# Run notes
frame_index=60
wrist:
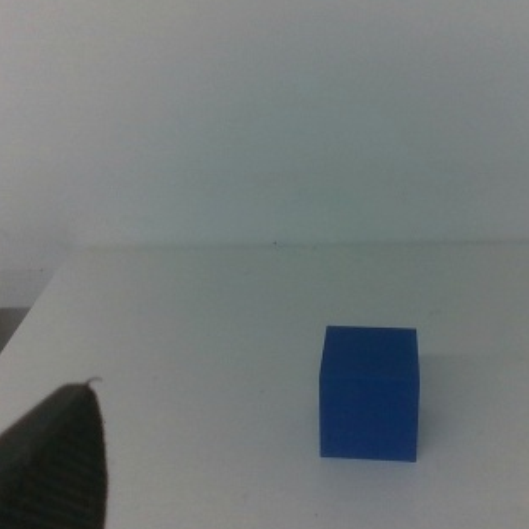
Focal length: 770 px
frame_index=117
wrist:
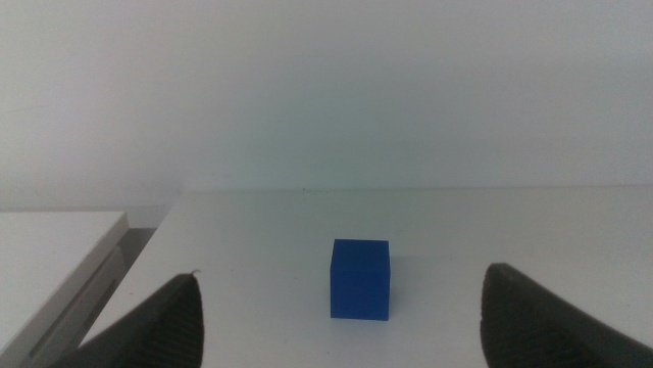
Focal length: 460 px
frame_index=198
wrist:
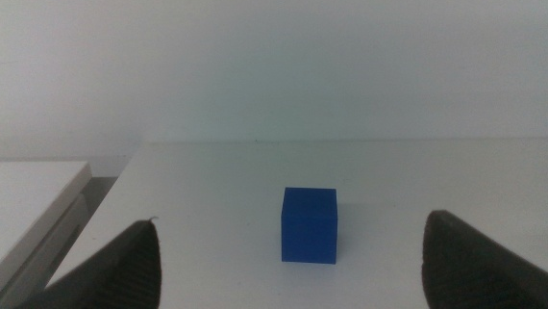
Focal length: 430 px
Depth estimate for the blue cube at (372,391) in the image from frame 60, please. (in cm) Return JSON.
{"estimate_cm": 38.4}
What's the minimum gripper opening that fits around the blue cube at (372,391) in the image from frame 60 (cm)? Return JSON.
{"estimate_cm": 4.9}
